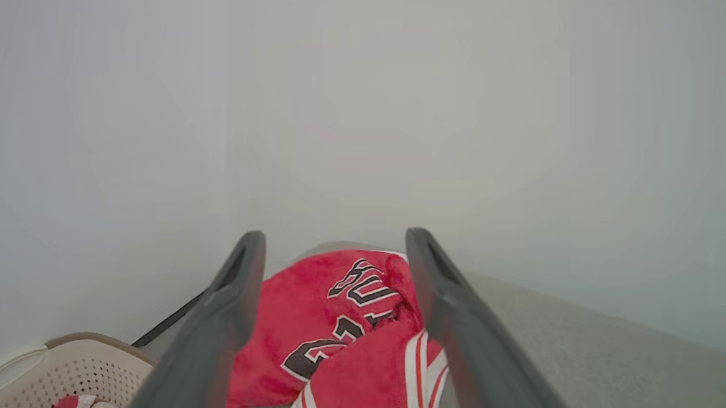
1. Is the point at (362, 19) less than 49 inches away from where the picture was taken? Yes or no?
Yes
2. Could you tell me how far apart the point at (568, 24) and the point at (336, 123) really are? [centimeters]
35.5 centimeters
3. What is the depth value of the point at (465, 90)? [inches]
20.6 inches
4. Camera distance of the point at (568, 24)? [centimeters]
46.4 centimeters
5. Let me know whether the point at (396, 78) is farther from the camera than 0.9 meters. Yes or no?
No
